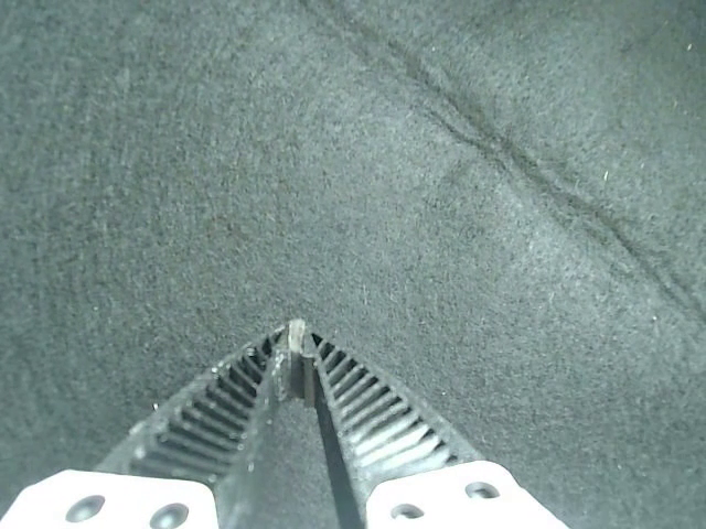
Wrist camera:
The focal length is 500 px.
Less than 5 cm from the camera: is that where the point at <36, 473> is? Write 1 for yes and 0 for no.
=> 0
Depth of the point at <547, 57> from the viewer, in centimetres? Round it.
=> Depth: 16 cm.
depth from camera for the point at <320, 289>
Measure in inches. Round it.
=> That's 5 in.
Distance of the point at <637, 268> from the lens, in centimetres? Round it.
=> It's roughly 15 cm from the lens.
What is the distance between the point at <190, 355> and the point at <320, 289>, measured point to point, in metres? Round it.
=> Straight line: 0.04 m.
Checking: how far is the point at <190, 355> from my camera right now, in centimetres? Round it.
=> Looks like 13 cm.
